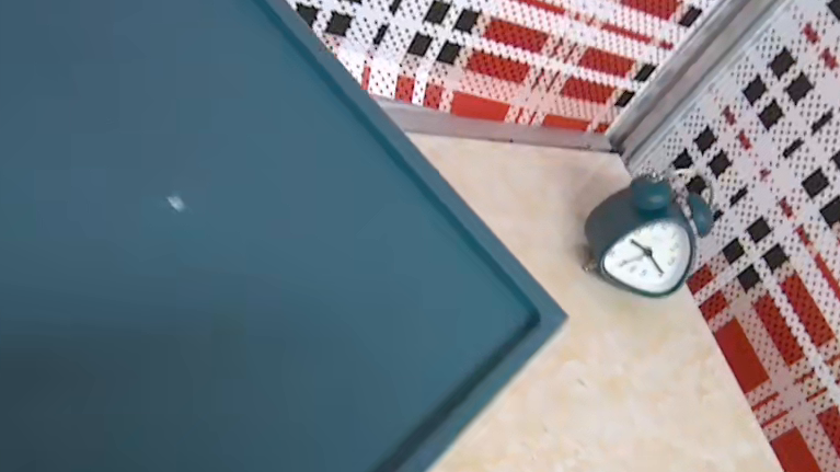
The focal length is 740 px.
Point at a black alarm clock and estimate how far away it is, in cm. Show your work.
Location: (644, 229)
Endpoints: (621, 287), (665, 182)
Size in pixels = √((665 − 621)² + (287 − 182)²) = 114 px
Physical size ≈ 9.5 cm
Distance = focal length × physical size / size in pixels = 740 × 9.5 / 114 = 61.7 cm
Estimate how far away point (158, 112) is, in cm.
22.6
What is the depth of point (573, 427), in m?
0.555
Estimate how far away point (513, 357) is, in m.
0.241
